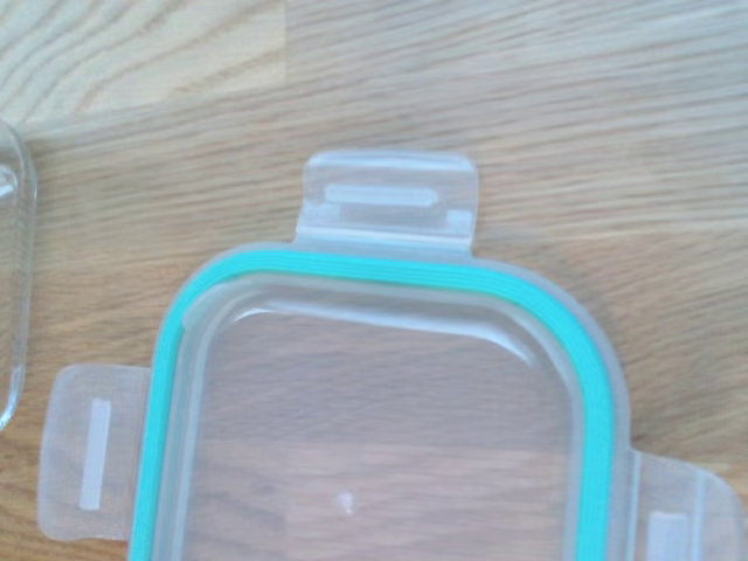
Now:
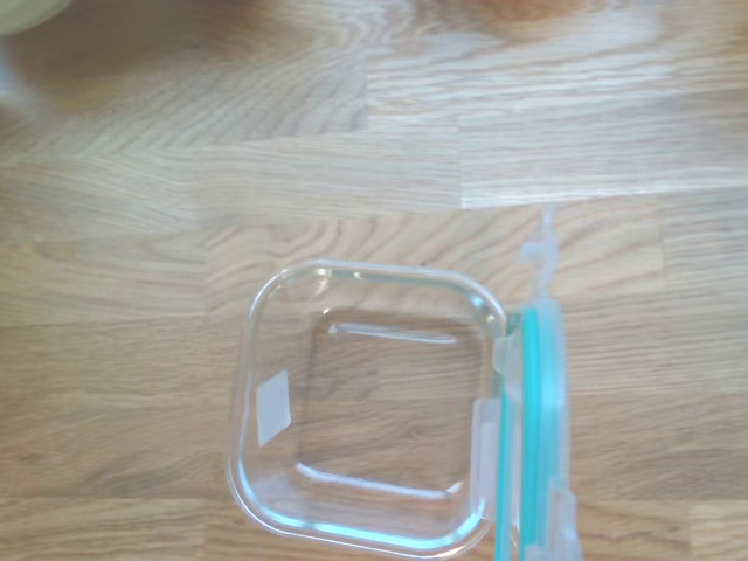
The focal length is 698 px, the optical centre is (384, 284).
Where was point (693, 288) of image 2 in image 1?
[325, 76]
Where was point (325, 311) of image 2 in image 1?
out of view
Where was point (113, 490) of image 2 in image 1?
out of view
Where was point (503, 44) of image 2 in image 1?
out of view
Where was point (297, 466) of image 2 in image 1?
out of view
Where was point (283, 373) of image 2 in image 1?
out of view
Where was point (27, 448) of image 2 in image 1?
out of view
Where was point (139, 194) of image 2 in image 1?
out of view
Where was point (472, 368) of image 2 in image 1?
[18, 228]
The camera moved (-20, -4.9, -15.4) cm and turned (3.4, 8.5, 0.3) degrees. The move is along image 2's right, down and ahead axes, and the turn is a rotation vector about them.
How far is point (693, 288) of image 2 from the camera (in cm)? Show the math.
Same point in image 1: (325, 76)
Lens distortion: small
Without the rotation = (325, 76) rotated by (-3.4, -8.5, -0.3) degrees = (219, 117)
Parallax in x = 219 - 693 = -474 px
Pixels from centre = 219 - 384 = -165 px
Depth = (focal length × move right - pixels from centre × move ahead) / parallax = (698 × (-20) - (-165) × (-15.4)) / (-474) = (-13960 - 2541) / (-474) = -16501 / (-474) = 34.8 cm
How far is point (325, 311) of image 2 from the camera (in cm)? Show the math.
Same point in image 1: out of view, so can't triangulate
Depth by eye ≈ 38.8 cm
